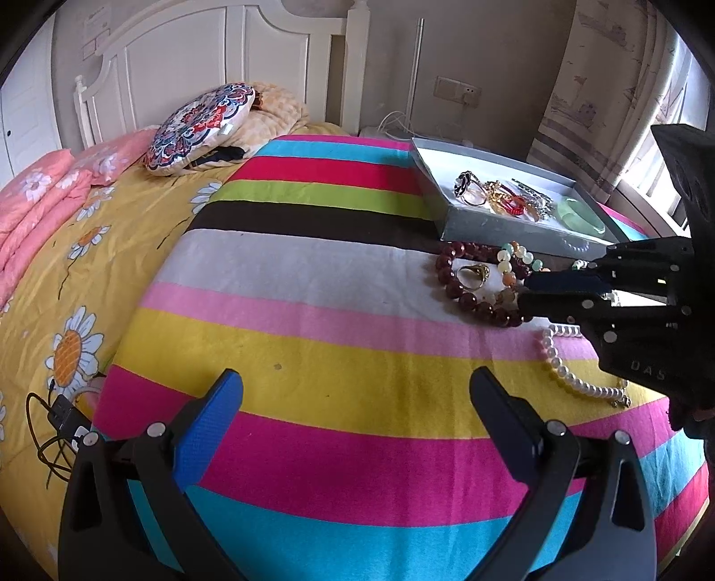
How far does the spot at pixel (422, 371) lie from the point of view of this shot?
Approx. 5.4 inches
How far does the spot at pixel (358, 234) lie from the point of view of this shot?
Approx. 8.2 inches
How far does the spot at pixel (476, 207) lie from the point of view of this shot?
Approx. 9.9 inches
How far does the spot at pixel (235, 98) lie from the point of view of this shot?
Approx. 21.5 inches
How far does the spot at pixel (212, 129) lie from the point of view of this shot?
Approx. 20.3 inches
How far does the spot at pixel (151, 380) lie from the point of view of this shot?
Approx. 4.6 inches
